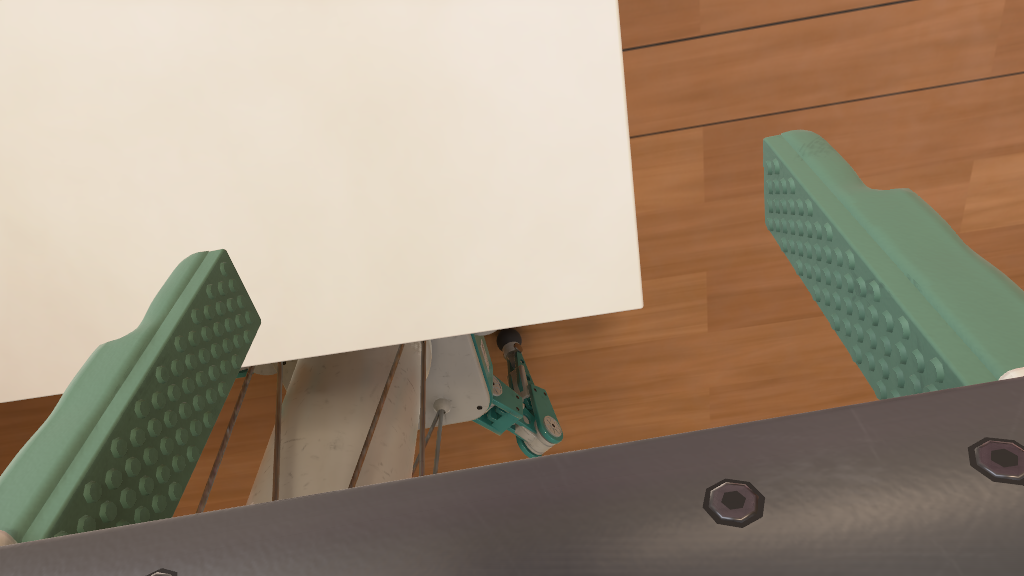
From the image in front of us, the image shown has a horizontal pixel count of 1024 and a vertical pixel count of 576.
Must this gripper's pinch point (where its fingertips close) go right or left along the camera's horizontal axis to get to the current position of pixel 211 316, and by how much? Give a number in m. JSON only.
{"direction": "left", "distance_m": 0.054}

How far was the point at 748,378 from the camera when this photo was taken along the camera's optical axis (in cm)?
145.1

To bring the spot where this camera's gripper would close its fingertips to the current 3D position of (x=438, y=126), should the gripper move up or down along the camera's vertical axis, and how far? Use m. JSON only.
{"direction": "up", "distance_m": 0.073}

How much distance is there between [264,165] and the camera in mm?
389

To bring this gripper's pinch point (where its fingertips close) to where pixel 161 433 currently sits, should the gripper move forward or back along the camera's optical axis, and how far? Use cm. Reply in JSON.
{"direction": "back", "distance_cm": 3.3}

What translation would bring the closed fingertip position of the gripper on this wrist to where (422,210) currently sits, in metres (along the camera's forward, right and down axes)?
(0.254, -0.046, -0.032)

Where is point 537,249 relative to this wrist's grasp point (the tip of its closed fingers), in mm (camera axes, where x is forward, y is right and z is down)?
(269, 18, -11)

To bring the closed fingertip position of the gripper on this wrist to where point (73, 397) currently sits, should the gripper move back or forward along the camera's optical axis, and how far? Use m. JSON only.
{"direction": "back", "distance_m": 0.036}

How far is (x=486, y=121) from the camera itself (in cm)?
37.8

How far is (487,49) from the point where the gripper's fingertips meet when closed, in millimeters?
232

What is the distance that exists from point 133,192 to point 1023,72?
4.146 ft

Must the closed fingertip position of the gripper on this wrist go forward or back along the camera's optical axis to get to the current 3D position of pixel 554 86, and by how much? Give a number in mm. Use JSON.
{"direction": "forward", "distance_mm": 217}

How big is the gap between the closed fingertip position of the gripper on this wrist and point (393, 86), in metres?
0.240

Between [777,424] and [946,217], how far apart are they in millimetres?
1406

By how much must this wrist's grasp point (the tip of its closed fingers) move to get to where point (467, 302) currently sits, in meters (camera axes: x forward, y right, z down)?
(0.289, -0.023, 0.020)

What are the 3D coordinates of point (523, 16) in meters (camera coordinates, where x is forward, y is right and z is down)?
(0.350, 0.006, -0.131)

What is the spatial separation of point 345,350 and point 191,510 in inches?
55.32

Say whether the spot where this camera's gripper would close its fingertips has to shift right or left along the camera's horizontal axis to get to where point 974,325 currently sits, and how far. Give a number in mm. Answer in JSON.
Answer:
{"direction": "right", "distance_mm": 58}

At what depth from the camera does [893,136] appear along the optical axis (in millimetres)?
1174

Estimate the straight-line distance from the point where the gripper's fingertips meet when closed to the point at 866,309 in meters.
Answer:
0.075
